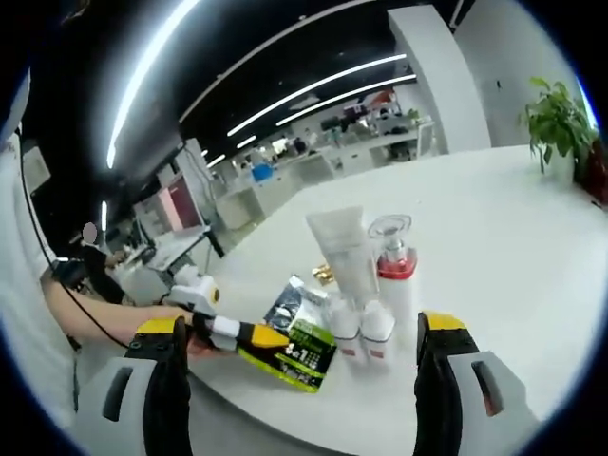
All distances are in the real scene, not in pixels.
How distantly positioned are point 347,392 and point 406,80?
5060 millimetres

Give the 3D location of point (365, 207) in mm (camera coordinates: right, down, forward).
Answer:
(218, -72, 652)

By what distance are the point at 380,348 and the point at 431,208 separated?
1.464 feet

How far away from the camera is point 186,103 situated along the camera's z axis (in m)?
2.640

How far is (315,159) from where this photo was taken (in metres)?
2.089

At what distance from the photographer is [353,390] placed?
17.6 centimetres

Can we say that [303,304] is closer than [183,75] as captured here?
Yes

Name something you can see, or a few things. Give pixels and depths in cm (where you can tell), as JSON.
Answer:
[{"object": "white tube", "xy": [345, 251], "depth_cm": 19.8}, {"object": "pump bottle", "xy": [394, 271], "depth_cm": 16.6}, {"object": "potted plant", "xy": [556, 120]}]

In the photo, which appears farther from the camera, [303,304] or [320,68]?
[320,68]

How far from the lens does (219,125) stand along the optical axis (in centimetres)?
409.3

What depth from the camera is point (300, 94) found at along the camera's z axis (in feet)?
12.720

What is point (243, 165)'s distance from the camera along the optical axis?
4.911 meters

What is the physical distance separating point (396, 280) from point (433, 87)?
279.4 cm

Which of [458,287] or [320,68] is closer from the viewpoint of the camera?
[458,287]

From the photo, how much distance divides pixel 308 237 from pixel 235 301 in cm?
29.3

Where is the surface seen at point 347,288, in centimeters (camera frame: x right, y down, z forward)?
(5.3, 6.7, 21.8)

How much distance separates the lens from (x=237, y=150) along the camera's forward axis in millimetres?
4774

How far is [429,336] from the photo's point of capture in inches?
2.62
